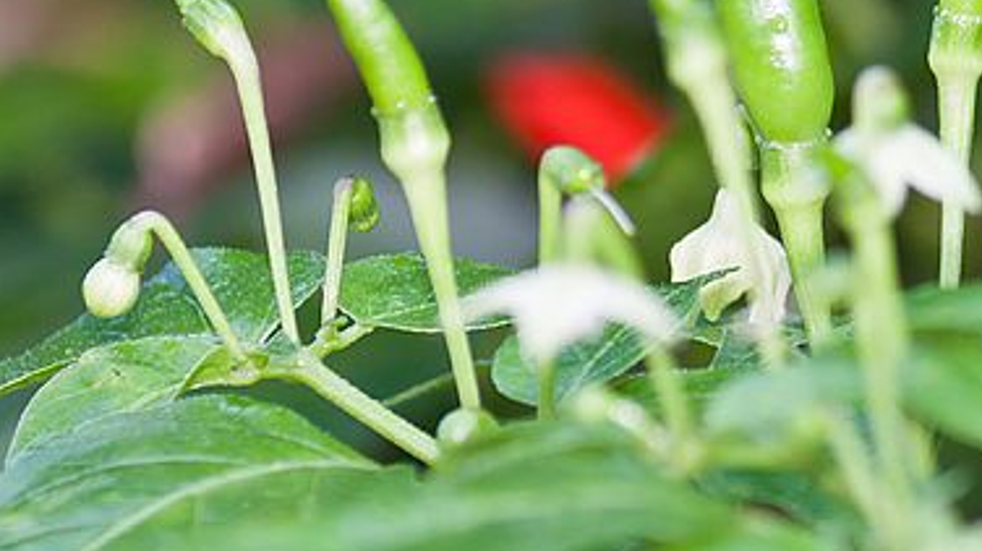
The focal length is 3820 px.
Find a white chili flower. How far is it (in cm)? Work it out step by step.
Location: (573, 306)
Edge pixels: (466, 304), (677, 319)
Size in pixels = √((677 - 466)² + (319 - 304)²) = 212 px
True size ≈ 1.4 cm
Depth = focal length × true size / size in pixels = 3820 × 1.4 / 212 = 25.2 cm
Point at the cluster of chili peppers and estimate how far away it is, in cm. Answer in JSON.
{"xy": [889, 155], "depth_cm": 25.4}
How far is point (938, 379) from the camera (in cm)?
24.4
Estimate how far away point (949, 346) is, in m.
0.251
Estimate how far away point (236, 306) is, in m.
0.299
